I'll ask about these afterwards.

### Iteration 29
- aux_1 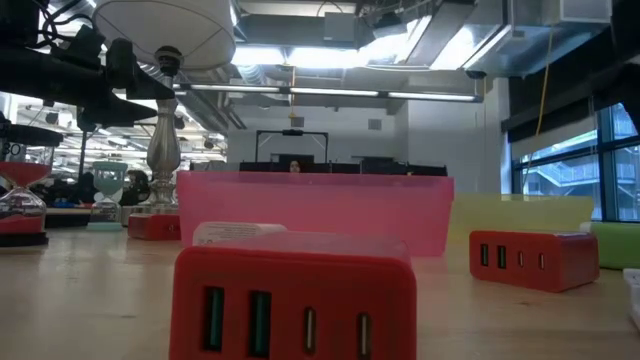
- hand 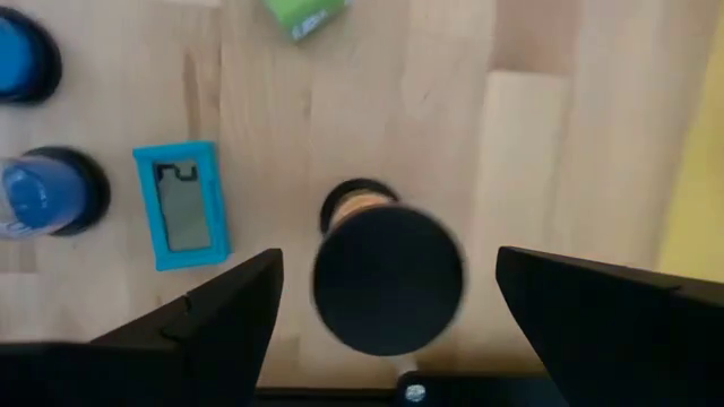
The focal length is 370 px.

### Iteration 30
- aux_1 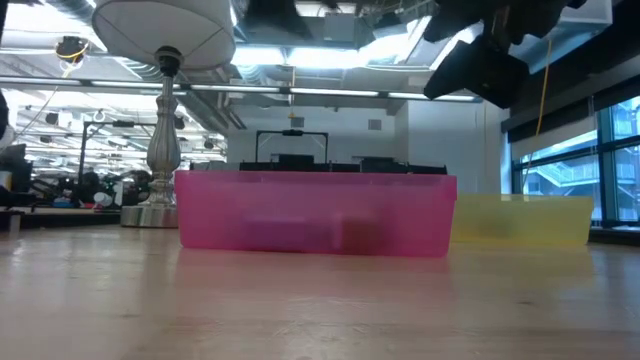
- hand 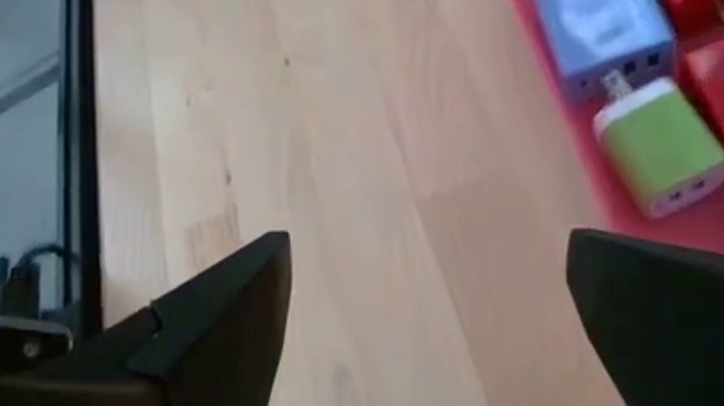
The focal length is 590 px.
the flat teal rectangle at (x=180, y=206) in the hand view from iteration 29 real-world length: 2.4 inches
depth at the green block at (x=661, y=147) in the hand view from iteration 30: 8.2 inches
